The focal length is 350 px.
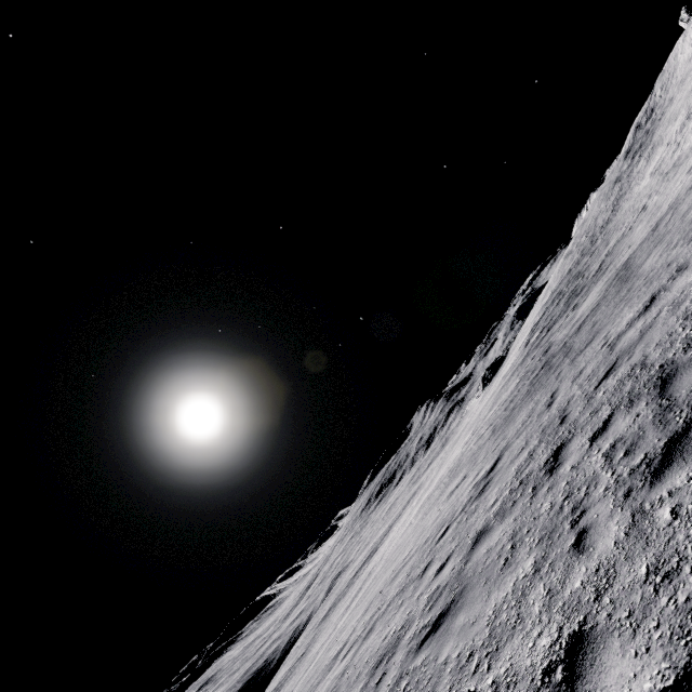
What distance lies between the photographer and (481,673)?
3568 mm

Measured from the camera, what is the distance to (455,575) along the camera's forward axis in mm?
6078

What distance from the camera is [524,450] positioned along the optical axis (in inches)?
321

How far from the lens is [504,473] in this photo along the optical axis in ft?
27.0

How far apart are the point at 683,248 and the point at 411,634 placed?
1127 cm

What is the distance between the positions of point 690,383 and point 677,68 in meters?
79.3

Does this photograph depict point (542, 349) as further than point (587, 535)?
Yes

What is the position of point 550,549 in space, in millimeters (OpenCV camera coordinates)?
(2464, 2451, 4160)

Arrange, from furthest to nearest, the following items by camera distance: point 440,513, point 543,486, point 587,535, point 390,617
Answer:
1. point 440,513
2. point 390,617
3. point 543,486
4. point 587,535

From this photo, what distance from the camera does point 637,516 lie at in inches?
131

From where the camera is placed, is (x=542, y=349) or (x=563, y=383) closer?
(x=563, y=383)

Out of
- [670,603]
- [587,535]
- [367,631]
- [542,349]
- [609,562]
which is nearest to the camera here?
[670,603]

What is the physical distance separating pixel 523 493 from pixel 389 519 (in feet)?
202

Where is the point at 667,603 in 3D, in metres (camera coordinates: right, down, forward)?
(2.26, 1.81, 2.43)

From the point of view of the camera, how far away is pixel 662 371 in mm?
5137

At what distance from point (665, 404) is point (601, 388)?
2568 mm

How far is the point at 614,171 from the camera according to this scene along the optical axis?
59031mm

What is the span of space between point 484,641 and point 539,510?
2038 millimetres

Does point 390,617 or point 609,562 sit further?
point 390,617

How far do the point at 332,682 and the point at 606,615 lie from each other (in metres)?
7.78

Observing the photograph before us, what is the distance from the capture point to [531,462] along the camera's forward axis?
7.12m

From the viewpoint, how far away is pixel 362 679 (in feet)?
20.2

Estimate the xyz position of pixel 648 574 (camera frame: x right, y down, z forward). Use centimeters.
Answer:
(239, 181, 274)
